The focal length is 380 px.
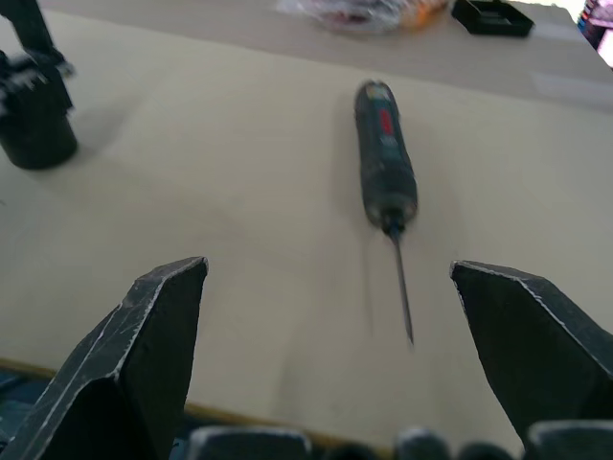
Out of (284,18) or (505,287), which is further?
(284,18)

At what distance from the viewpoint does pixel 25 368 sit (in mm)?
181

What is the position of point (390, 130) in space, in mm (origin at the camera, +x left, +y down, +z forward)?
(-62, -75, 293)

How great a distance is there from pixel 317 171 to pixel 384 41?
0.920 ft

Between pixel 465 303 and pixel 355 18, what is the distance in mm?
488

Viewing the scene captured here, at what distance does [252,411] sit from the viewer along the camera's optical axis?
0.582 feet

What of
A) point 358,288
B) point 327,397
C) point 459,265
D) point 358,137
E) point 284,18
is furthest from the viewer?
point 284,18

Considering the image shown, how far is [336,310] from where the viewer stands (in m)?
0.217

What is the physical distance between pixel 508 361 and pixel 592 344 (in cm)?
2.0

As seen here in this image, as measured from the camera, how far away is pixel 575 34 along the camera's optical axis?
58.5 centimetres

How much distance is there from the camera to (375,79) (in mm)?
409

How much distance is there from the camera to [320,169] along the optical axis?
30.1cm

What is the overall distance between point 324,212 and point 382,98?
12.5 cm

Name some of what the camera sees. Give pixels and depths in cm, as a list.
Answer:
- screwdriver (385,163): 26.6 cm

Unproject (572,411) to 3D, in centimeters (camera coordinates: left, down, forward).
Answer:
(-4.3, 3.1, 6.2)

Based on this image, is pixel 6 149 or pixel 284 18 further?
pixel 284 18

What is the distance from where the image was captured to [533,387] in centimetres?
7.0

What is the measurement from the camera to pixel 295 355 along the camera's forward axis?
0.197 metres
